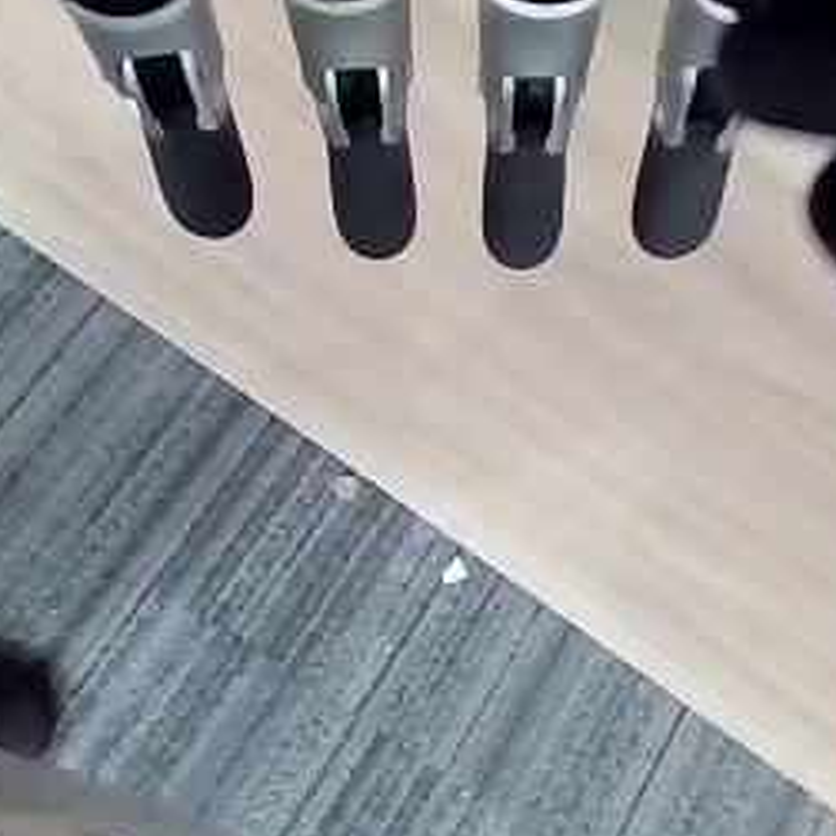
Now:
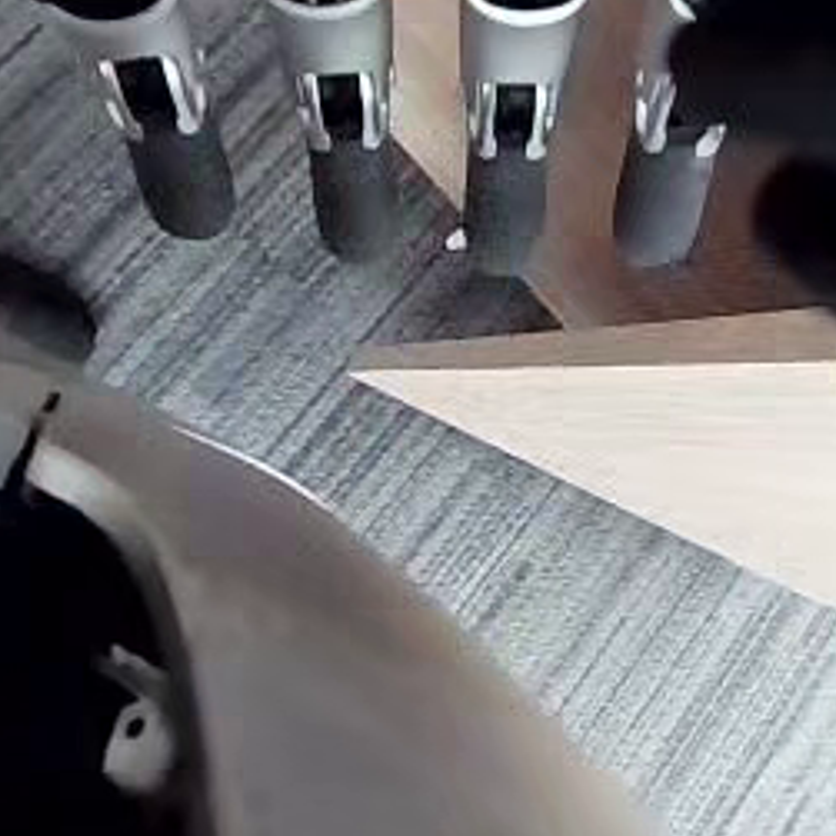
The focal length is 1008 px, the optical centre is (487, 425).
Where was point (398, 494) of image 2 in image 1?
out of view
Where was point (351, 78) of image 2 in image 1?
on the gripper
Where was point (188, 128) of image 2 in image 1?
on the gripper
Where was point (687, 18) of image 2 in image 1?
on the gripper
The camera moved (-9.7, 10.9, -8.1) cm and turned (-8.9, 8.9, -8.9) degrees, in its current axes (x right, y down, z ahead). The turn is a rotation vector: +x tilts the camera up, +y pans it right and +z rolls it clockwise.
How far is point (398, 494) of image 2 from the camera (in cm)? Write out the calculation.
Match in image 1: out of view, so can't triangulate
Estimated depth ≈ 66.9 cm
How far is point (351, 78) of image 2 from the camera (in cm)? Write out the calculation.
Match in image 1: it moves with the camera, so can't triangulate
Estimated depth ≈ 14.8 cm
